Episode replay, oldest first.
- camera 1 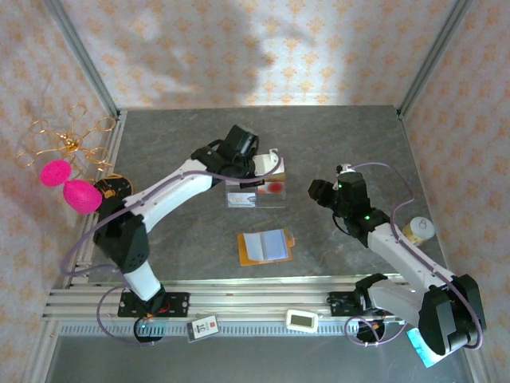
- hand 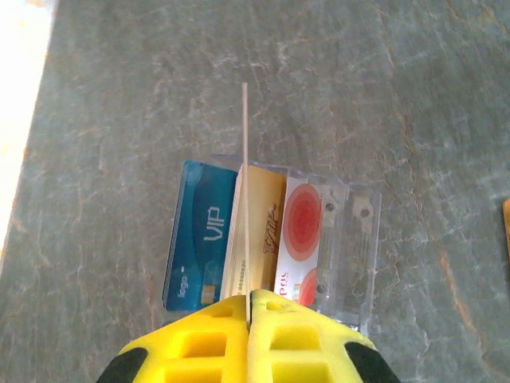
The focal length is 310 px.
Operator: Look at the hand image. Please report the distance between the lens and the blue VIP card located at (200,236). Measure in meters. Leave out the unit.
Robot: 0.192
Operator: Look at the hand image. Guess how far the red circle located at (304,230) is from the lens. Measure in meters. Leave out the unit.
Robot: 0.218
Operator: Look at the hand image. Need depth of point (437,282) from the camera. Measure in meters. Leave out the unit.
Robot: 0.225
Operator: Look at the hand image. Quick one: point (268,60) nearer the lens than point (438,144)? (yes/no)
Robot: no
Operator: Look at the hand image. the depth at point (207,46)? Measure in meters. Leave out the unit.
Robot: 0.343
